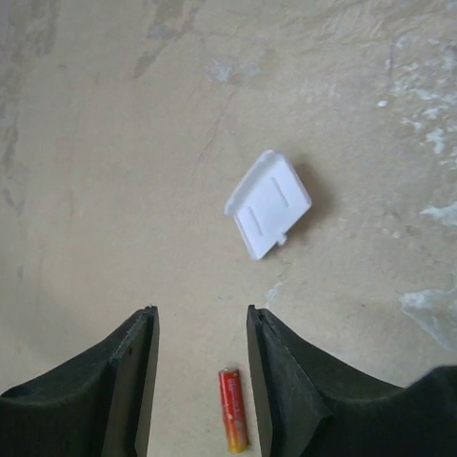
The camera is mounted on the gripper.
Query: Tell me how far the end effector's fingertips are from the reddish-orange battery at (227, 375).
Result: about 9.2 cm
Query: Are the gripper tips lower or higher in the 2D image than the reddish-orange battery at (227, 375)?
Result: higher
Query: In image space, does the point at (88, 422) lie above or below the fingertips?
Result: below
